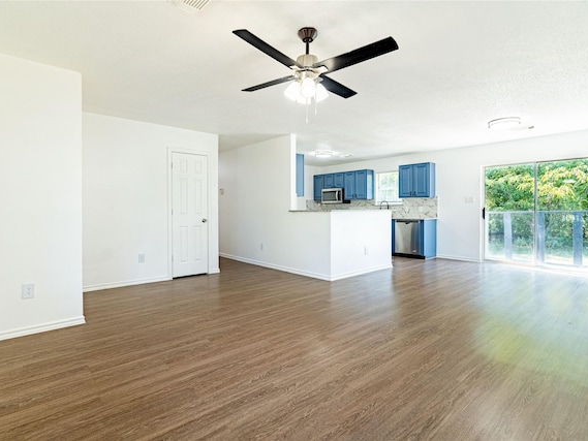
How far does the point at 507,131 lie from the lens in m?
5.24

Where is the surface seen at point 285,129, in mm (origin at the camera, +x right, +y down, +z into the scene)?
(-137, -1524, 5137)

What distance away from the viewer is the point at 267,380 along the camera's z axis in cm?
203

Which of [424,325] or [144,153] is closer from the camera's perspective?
[424,325]

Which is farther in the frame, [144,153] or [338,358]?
[144,153]

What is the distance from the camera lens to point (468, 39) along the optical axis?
2374 mm

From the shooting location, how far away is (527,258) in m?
5.92

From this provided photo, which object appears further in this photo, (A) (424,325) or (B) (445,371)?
(A) (424,325)

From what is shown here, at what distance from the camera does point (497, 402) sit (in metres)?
1.79

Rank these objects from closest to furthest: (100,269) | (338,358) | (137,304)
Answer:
(338,358)
(137,304)
(100,269)

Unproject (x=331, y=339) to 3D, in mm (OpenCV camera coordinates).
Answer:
(325, 1036, 2672)

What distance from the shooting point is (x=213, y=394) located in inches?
74.2

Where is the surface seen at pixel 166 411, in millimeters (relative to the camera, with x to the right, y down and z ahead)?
(-709, 1067, 1716)

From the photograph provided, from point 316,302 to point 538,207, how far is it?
16.0 ft

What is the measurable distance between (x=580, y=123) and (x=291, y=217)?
470cm

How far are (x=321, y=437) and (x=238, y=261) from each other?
530 centimetres

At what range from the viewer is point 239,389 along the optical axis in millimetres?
1925

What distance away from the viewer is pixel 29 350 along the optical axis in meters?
2.48

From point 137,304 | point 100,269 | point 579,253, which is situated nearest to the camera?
point 137,304

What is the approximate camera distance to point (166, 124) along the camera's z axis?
4795mm

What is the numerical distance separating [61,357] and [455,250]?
7083 millimetres

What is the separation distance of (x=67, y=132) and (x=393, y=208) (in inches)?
276

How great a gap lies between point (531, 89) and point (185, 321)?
175 inches
